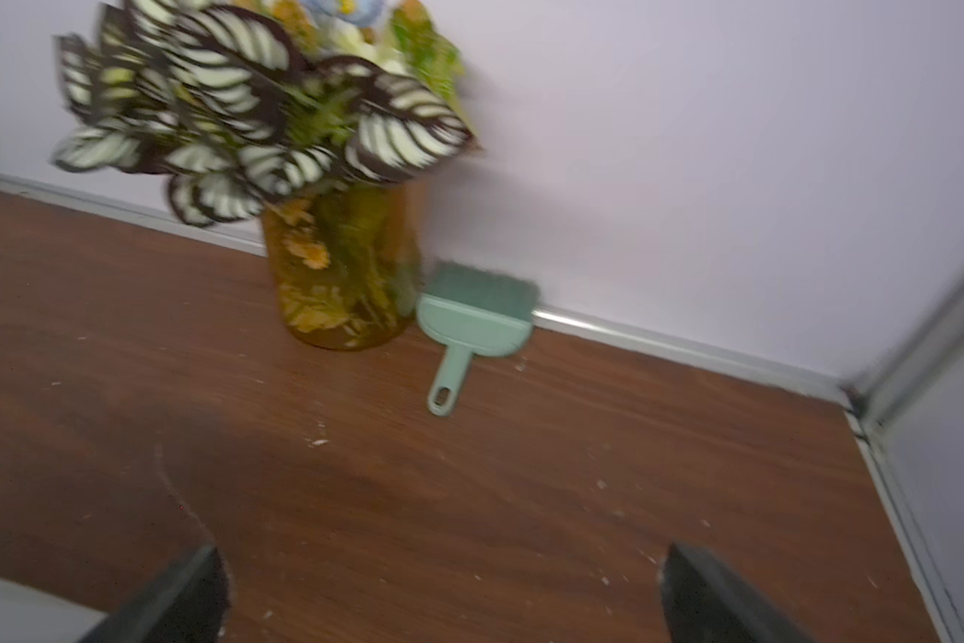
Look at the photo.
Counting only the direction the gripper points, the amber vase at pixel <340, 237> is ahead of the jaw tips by 31.4 cm.
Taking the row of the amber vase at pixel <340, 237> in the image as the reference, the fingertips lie below it.
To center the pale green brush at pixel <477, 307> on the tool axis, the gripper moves 5.1 cm right and 15.4 cm down.
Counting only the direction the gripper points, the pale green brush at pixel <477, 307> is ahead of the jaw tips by 40.1 cm.
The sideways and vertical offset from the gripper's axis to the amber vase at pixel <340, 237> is 7.2 cm left and 4.9 cm down.
